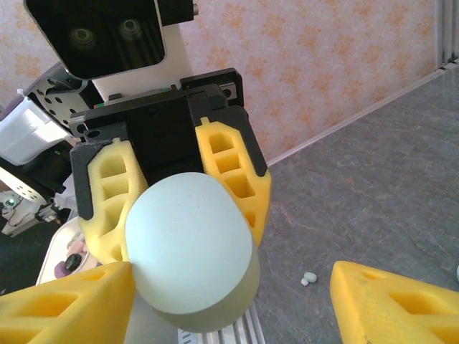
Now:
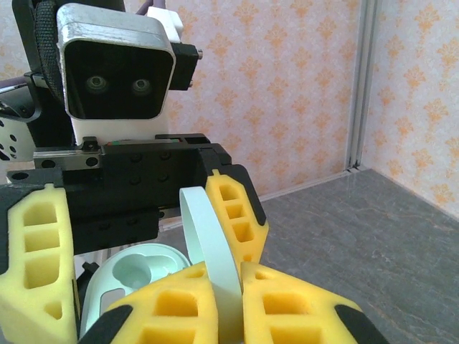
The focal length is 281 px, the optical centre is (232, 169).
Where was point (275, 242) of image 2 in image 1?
[358, 170]
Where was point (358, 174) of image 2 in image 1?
[456, 69]
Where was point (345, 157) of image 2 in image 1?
[435, 52]
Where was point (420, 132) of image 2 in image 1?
out of view
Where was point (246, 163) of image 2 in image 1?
[310, 93]
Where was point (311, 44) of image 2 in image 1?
out of view
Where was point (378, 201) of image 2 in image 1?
out of view
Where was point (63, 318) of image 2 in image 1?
moved
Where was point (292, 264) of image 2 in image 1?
[382, 190]
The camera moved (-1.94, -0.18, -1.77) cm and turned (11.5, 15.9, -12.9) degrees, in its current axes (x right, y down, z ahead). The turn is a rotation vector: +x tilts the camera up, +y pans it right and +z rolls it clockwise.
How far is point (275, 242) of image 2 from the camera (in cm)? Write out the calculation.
Same point in image 1: (358, 170)
Lens distortion: small
Corrected for the turn = (358, 170) rotated by (-11.5, -15.9, 12.9) degrees = (266, 243)
Parallax in x = 266 - 275 = -9 px, too small to triangulate
Depth by eye ≈ 64.2 cm
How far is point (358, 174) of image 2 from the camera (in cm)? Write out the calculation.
Same point in image 1: (456, 69)
Lens distortion: small
Corrected for the turn = (456, 69) rotated by (-11.5, -15.9, 12.9) degrees = (352, 174)
Parallax in x = 352 - 358 = -6 px, too small to triangulate
Depth by eye ≈ 84.1 cm
